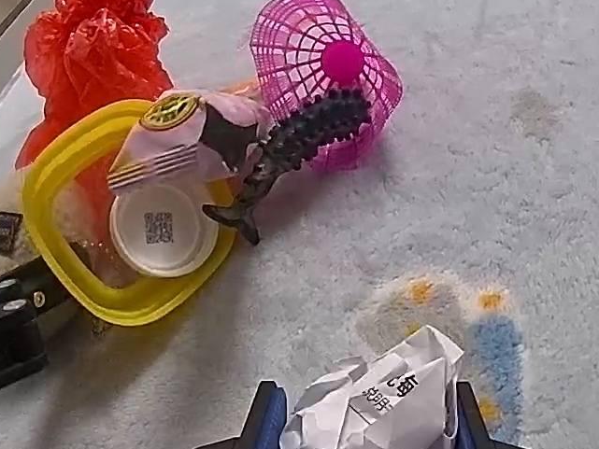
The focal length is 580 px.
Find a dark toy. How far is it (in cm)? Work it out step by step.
Location: (341, 112)
Opposite edges: (228, 226), (352, 89)
Apparent size = √((352 - 228)² + (226 - 89)²) = 185 px
Real size ≈ 6.7 cm
Distance = focal length × real size / apparent size = 580 × 6.7 / 185 = 21.0 cm
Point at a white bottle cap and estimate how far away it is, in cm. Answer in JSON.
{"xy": [160, 230], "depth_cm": 19.8}
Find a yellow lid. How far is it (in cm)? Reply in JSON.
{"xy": [97, 133], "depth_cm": 17.8}
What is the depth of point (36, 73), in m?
0.224
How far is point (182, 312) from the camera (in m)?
0.201
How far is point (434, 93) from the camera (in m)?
0.234
